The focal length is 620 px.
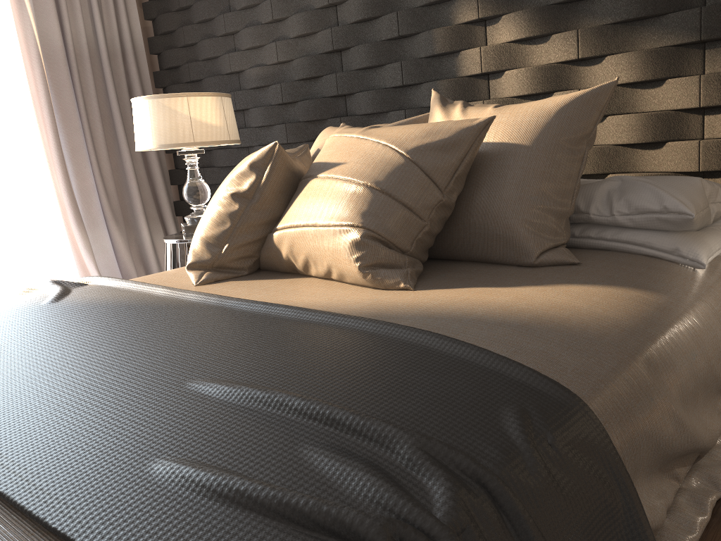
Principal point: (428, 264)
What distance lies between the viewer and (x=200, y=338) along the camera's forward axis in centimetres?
115

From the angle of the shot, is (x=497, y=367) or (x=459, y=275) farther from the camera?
(x=459, y=275)

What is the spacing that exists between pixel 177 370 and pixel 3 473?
29cm

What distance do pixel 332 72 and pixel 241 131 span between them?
0.75 meters

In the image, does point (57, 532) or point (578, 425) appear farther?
point (578, 425)

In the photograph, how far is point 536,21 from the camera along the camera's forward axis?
7.25 feet

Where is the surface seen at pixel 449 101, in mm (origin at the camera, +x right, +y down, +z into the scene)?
(69, -532, 2028)

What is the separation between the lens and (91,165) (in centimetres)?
356

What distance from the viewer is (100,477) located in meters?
0.71

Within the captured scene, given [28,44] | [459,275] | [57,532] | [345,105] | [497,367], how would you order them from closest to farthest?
[57,532], [497,367], [459,275], [345,105], [28,44]

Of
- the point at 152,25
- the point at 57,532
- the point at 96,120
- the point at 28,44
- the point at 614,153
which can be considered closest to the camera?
the point at 57,532

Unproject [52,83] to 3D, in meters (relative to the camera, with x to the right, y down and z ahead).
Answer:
(-2.06, -0.99, 3.40)

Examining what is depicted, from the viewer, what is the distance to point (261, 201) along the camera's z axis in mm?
1731

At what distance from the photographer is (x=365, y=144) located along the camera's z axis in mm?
1639

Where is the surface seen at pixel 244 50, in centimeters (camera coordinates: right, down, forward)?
(-97, -113, 327)

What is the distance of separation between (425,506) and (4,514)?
0.48m

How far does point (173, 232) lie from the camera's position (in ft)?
12.8

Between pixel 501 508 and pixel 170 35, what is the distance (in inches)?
148

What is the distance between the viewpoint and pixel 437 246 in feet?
5.75

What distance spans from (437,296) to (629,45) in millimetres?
1236

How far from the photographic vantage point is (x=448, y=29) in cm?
245

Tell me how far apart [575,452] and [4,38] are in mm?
3621
